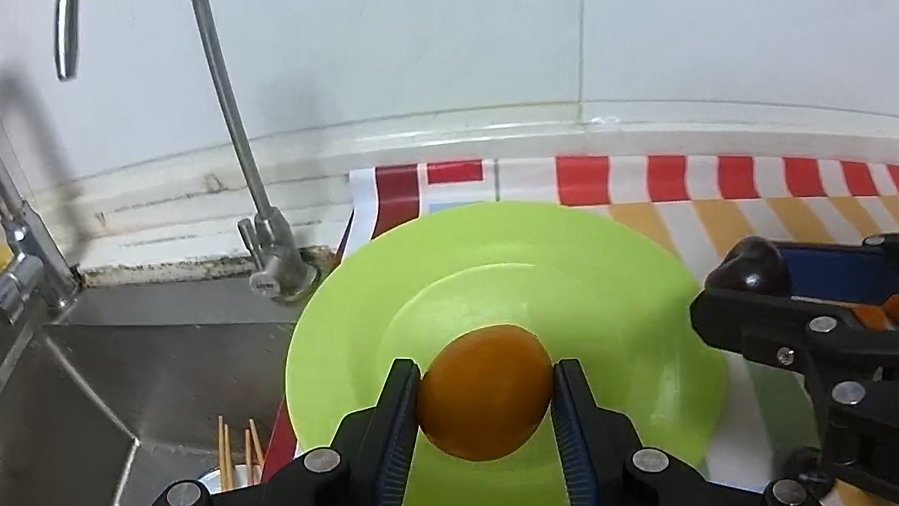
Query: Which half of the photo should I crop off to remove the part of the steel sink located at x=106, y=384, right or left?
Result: left
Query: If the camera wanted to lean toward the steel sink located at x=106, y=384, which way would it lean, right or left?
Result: left
